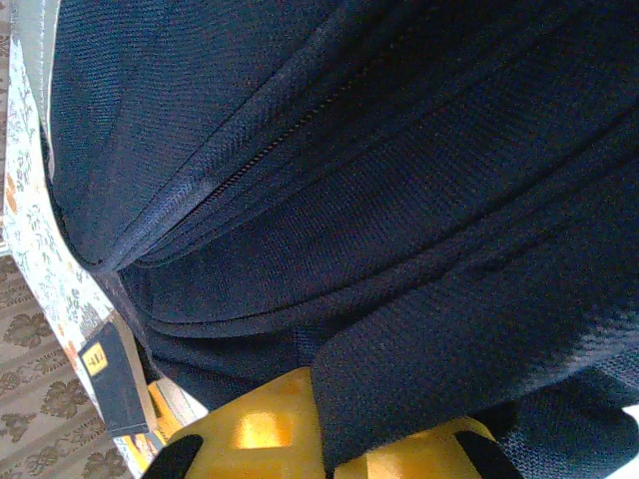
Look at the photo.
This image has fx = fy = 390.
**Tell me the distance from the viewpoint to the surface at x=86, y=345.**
about 50.4 cm

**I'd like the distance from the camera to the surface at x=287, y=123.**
about 7.5 cm

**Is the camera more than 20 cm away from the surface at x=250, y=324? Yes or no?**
no

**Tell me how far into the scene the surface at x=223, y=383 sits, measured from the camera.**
about 11.8 cm

